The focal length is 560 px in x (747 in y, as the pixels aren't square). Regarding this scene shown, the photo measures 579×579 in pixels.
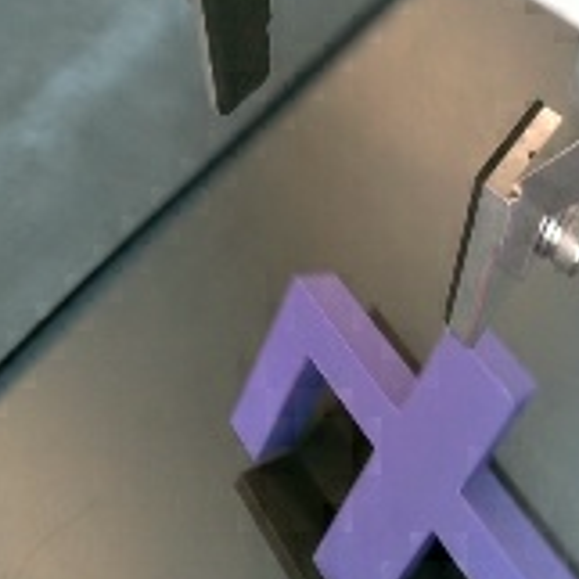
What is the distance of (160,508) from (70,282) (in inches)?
4.68

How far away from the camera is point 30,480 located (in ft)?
1.028

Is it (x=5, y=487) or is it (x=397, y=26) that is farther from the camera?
(x=397, y=26)

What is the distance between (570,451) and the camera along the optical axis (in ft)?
0.867

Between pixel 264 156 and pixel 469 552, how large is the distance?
0.227 meters

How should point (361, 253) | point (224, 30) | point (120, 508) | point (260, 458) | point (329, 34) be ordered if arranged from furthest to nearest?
point (329, 34) → point (361, 253) → point (120, 508) → point (260, 458) → point (224, 30)

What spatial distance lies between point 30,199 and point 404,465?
24.5 centimetres

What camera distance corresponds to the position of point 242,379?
1.017 feet

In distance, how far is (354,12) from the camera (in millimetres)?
376

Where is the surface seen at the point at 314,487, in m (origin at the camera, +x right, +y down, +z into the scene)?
(0.012, 0.072, 0.272)

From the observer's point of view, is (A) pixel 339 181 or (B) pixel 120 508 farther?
(A) pixel 339 181

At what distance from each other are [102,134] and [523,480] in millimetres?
273

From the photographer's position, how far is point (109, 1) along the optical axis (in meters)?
0.334

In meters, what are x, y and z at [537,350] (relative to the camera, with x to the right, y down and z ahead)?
(0.129, 0.024, 0.285)

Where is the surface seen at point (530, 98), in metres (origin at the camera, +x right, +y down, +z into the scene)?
(0.148, -0.088, 0.339)

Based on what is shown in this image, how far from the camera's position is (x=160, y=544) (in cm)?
28.7

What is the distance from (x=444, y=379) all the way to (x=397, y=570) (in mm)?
61

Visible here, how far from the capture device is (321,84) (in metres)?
0.373

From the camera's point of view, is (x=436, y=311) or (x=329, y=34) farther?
(x=329, y=34)

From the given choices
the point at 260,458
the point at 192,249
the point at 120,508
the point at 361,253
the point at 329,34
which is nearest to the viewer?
the point at 260,458

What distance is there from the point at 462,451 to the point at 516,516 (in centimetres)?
3.6

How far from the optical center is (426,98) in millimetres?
354

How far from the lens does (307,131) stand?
14.24 inches
